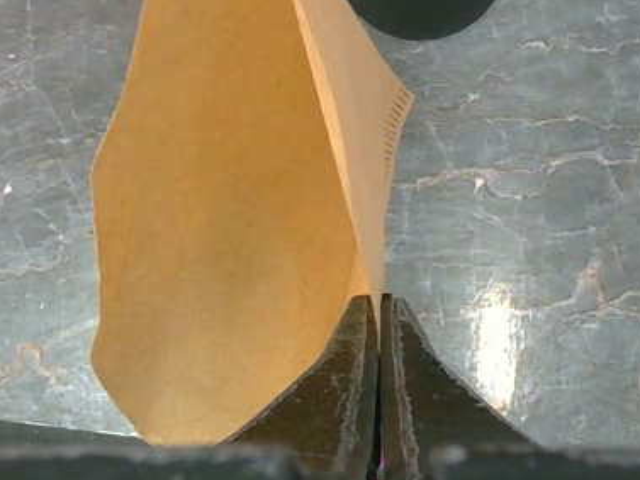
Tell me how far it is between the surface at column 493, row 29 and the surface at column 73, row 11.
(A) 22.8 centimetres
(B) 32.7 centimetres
A
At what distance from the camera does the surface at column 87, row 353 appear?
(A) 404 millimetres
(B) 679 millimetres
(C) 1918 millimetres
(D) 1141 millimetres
A
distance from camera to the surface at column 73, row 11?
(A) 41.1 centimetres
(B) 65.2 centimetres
A
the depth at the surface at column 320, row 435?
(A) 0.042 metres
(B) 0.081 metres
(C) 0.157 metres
B
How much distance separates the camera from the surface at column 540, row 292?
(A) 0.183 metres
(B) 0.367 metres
B
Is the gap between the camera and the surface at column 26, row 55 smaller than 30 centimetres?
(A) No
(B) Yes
A
